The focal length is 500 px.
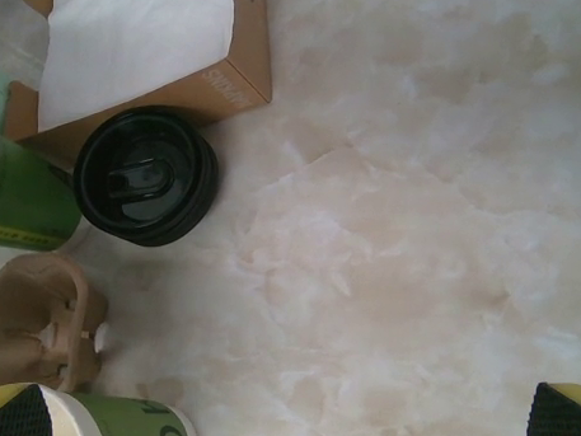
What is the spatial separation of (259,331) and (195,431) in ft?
0.246

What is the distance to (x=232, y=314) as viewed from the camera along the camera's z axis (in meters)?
0.323

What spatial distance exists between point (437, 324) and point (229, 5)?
0.841 feet

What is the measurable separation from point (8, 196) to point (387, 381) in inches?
10.47

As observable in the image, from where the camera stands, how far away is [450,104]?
29.9 cm

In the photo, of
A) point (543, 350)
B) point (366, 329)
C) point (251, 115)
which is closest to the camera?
point (543, 350)

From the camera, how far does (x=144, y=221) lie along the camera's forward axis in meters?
0.316

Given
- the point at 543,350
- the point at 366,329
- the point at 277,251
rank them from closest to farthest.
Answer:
the point at 543,350
the point at 366,329
the point at 277,251

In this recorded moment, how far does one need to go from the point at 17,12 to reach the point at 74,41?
0.570 ft

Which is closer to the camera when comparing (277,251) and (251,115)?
(277,251)

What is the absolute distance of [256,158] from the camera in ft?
1.145

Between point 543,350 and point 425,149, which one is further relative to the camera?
point 425,149

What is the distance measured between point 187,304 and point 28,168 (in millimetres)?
146

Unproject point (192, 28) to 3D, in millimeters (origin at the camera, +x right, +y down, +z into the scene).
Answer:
(-71, -138, 364)

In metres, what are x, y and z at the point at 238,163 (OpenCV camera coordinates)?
(-0.037, -0.039, 0.354)

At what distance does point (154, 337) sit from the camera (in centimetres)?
34.4

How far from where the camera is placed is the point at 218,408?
1.016 feet

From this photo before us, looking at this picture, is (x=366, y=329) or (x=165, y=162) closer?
(x=366, y=329)

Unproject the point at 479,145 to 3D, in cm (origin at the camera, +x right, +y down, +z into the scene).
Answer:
(10.8, -4.1, 28.5)

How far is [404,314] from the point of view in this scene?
277 millimetres

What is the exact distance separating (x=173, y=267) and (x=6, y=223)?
0.114 m

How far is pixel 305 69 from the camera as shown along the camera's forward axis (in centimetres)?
35.1

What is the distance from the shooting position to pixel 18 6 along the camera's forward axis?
53.7cm
